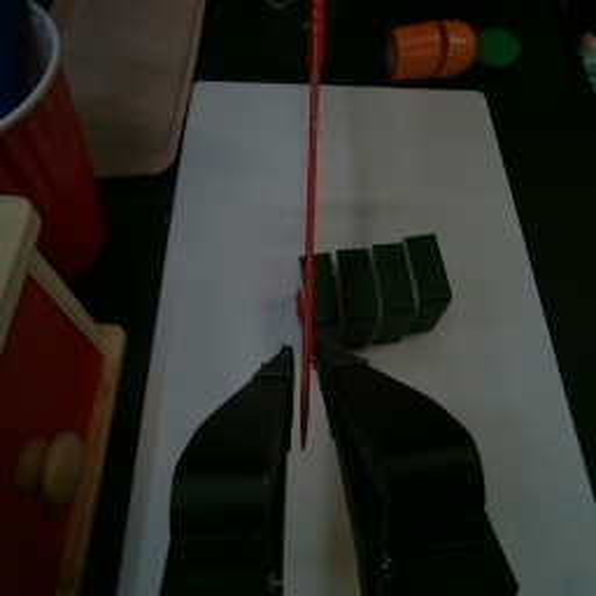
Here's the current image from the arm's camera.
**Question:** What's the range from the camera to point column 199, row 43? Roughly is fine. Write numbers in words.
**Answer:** thirty-six centimetres

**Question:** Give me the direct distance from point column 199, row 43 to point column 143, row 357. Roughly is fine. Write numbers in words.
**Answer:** twenty-six centimetres

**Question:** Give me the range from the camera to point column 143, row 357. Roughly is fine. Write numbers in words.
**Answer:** twenty-three centimetres

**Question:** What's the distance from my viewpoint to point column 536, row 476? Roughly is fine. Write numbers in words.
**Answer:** twenty centimetres

